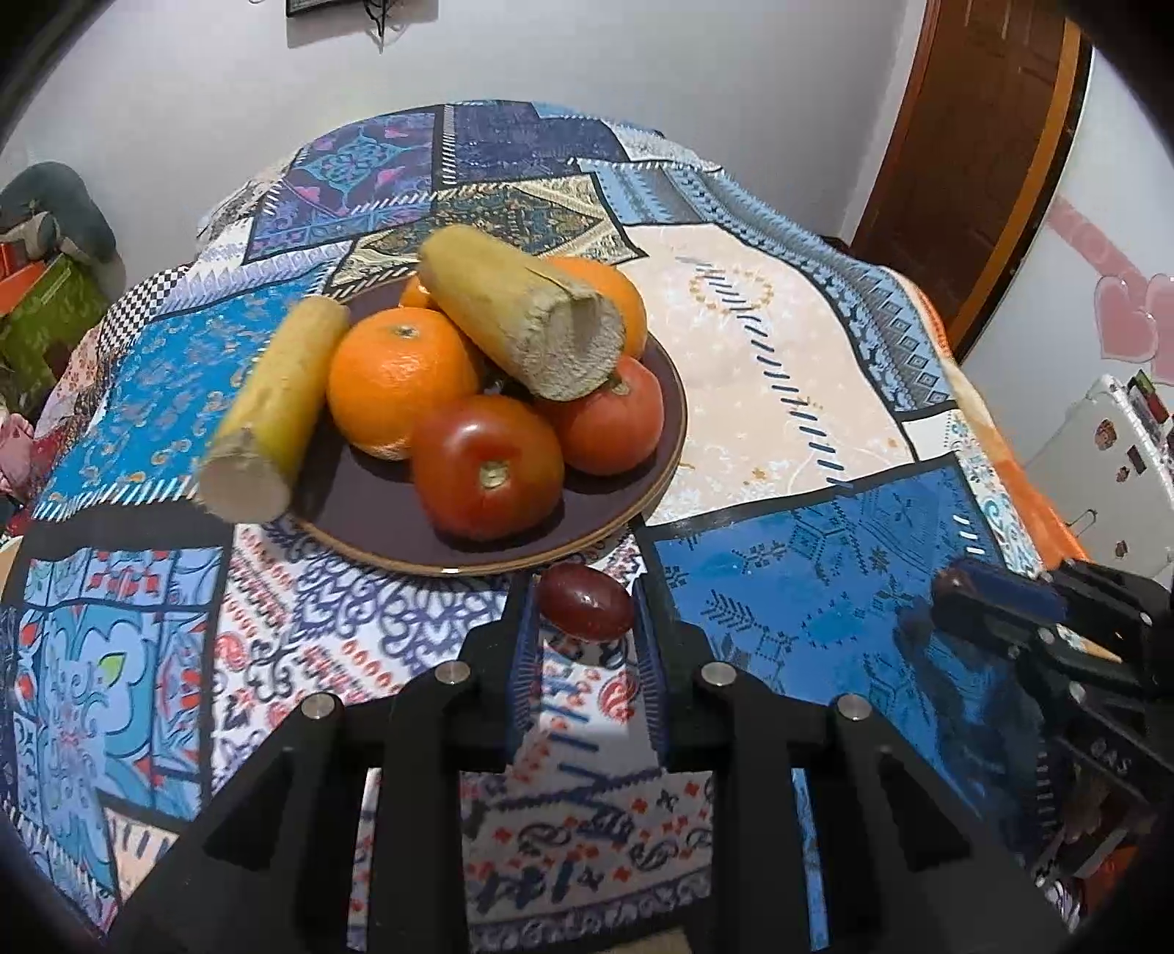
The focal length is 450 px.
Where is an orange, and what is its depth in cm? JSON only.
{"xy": [401, 362], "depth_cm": 14.6}
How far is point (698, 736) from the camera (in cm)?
6.7
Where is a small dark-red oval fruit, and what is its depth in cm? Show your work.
Pixel: (580, 597)
Edges: (572, 636), (599, 571)
Span in pixels = √((599 − 572)² + (636 − 571)²) = 70 px
Physical span ≈ 2.0 cm
Distance = focal length × physical span ÷ span in pixels = 450 × 2.0 ÷ 70 = 12.9 cm
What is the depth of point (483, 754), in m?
0.066
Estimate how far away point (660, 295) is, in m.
0.263
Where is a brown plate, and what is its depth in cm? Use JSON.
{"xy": [356, 501], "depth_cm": 15.2}
